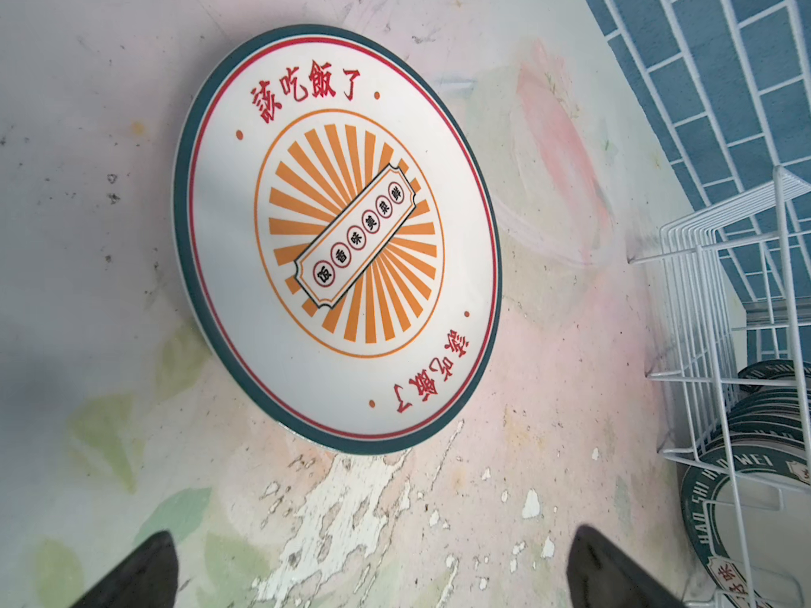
> How far am I from the frontmost plate at column 336, row 227, measured at the fingertips?
about 13 cm
